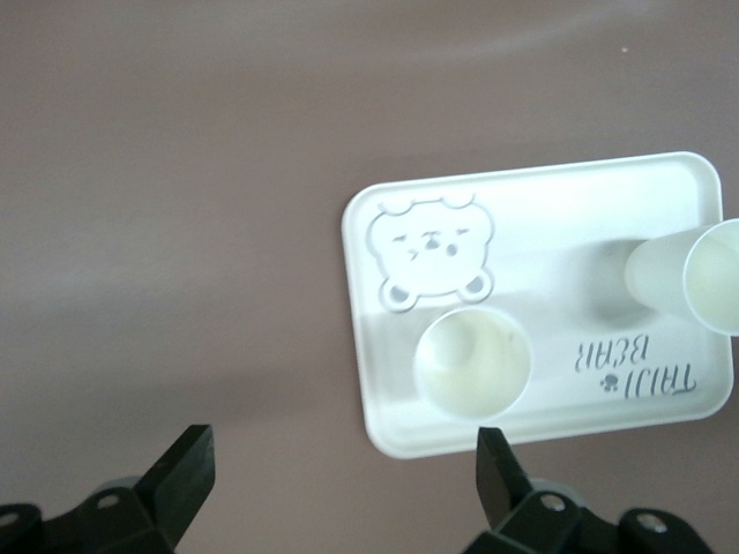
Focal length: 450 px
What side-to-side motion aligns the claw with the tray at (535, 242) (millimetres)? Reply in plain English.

In the left-right direction, the tray is displaced from the claw by 143 mm to the right.

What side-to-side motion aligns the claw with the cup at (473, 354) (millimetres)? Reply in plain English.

In the left-right direction, the cup at (473, 354) is displaced from the claw by 93 mm to the right.

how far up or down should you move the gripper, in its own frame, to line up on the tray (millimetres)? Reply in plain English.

From the hand camera's perspective, the tray is offset from the gripper centerline by 76 mm up.

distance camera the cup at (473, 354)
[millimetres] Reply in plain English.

In camera coordinates, the cup at (473, 354) has a depth of 370 mm.

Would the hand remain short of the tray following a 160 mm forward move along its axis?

yes

